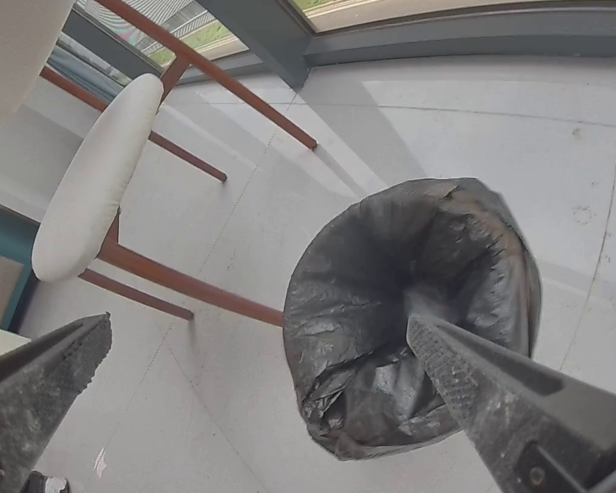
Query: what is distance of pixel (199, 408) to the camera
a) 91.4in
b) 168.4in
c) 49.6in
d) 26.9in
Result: d)
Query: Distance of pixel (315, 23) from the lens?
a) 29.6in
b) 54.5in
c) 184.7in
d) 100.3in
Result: a)
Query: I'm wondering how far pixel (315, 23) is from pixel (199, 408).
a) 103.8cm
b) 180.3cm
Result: a)
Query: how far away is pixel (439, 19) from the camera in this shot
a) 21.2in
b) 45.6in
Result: a)
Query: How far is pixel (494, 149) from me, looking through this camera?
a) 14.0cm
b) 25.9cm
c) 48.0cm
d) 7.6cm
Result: c)
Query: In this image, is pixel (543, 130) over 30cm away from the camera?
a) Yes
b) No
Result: a)
